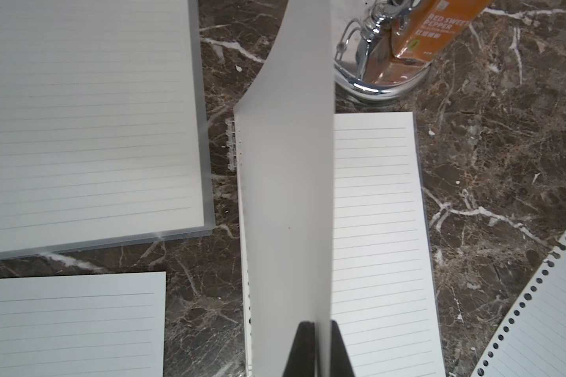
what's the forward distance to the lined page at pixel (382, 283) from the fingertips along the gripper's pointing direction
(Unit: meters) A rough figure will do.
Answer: 0.12 m ahead.
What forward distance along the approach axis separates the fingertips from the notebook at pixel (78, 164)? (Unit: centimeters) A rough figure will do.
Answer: I'd say 13 cm.
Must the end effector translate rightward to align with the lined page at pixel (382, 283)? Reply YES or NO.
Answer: YES.
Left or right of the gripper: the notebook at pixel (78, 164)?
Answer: I'd say left.
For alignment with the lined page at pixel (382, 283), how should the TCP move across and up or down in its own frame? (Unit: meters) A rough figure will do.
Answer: Move 0.06 m to the right and 0.10 m down.
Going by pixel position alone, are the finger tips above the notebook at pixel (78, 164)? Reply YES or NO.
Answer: NO.
